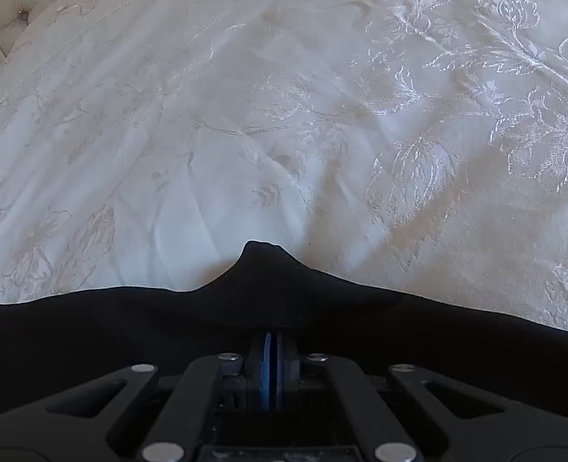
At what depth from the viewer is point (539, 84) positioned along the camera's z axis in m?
0.173

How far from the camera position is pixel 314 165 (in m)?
0.193

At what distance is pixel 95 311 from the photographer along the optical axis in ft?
0.516

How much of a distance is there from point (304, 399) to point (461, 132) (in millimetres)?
145

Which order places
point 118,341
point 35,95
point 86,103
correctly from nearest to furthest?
1. point 118,341
2. point 86,103
3. point 35,95

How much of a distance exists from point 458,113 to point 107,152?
24.0 cm

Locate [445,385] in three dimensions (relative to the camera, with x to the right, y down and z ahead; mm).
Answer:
(36, 34, 79)

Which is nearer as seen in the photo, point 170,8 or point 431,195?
point 431,195

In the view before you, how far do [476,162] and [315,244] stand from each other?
3.21 inches

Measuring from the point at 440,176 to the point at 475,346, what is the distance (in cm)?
8.4

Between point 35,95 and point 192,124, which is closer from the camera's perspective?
point 192,124

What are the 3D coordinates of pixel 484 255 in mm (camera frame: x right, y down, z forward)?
(75, 9, 135)

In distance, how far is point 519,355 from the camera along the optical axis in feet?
0.318

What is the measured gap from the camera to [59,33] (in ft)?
1.608

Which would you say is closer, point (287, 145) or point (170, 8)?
point (287, 145)

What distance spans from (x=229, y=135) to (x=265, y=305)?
12.5cm

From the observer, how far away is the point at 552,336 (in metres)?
0.093

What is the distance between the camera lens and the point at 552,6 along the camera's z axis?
0.210m

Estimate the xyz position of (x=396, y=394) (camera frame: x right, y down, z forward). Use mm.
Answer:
(26, 37, 82)

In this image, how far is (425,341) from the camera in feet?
0.373

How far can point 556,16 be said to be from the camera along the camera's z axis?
202mm

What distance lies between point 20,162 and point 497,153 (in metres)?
0.445

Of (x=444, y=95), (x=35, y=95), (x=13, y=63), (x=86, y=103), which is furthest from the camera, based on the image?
(x=13, y=63)
